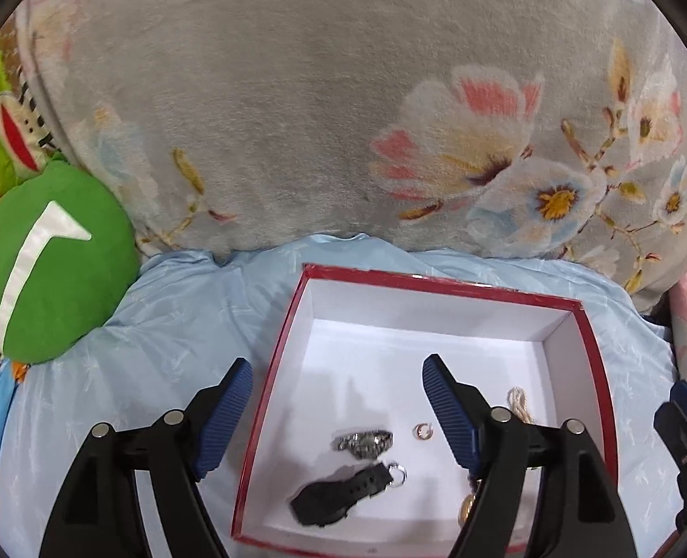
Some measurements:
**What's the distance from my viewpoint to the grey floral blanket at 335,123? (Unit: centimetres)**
24.7

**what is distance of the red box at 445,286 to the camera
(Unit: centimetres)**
26.4

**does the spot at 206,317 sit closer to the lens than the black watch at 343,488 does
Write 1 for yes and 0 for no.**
0

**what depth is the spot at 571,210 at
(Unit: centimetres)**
29.6

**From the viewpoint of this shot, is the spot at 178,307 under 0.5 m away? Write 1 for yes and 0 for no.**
1

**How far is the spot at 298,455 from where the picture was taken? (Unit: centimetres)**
22.6

